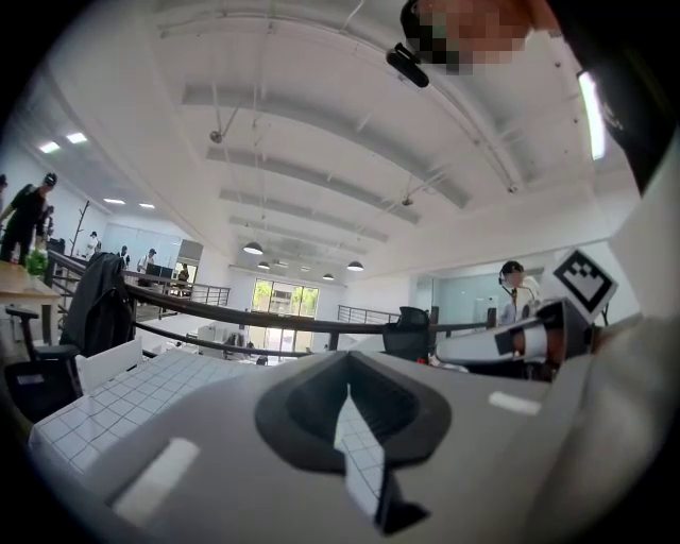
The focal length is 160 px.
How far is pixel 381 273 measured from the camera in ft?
18.022

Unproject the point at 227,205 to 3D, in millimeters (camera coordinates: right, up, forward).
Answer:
(-3612, 2110, 4194)

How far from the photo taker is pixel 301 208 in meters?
4.622

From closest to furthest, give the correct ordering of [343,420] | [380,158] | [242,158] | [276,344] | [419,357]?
[343,420] < [419,357] < [380,158] < [242,158] < [276,344]

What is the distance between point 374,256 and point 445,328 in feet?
15.045

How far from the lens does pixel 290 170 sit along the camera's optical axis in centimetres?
314.5

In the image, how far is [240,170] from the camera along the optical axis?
3.058 m

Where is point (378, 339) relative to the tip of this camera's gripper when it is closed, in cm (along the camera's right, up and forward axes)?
(61.7, -111.4, 252.1)

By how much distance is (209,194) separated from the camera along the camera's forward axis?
351.6 cm

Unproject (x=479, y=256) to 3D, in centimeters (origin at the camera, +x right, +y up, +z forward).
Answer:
(304.7, 35.5, 292.5)

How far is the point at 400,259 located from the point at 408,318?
4.196 meters

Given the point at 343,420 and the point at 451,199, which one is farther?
the point at 451,199

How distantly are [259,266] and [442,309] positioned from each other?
276.86 inches

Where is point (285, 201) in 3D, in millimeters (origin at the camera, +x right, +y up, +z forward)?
(-1692, 2099, 4339)

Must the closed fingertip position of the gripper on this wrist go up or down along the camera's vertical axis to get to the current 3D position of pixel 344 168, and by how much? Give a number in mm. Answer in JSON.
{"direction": "up", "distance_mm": 2287}

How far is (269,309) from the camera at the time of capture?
19.040 ft

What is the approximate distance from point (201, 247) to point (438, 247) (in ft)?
23.455

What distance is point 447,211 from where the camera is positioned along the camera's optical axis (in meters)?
3.719

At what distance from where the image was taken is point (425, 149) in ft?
7.172

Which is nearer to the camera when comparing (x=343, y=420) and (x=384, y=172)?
(x=343, y=420)

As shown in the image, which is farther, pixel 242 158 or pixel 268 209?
pixel 268 209

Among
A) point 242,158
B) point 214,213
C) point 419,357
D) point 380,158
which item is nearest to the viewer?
point 419,357

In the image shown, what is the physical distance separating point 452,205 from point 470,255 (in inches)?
49.37

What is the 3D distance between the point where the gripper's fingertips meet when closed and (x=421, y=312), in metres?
1.255

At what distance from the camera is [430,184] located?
2.707 metres

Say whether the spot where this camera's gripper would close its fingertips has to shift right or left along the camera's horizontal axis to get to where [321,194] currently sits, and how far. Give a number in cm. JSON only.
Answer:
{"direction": "left", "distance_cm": 57.0}

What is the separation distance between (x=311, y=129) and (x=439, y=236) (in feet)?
12.776
